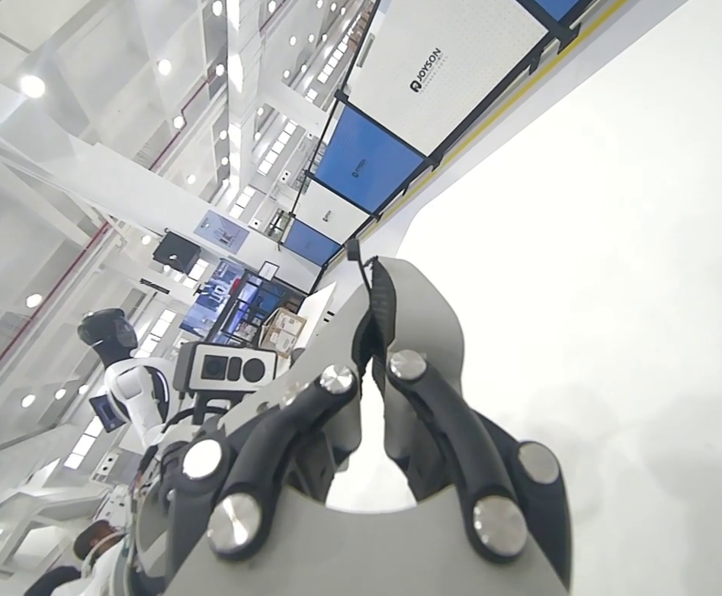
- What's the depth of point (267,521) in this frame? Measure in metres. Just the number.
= 0.062
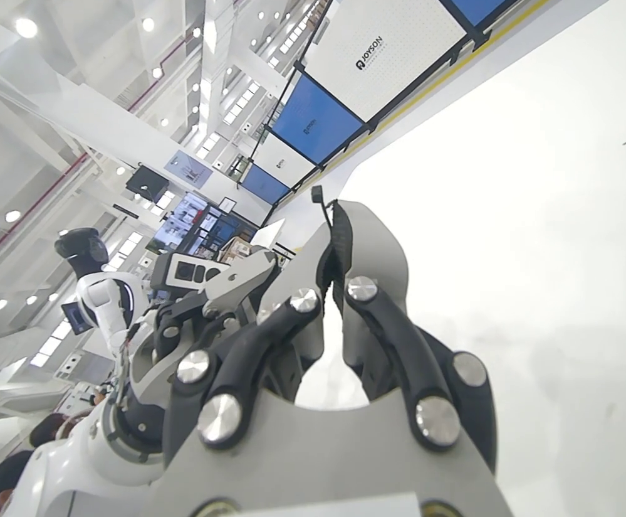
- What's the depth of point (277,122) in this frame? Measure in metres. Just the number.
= 3.399
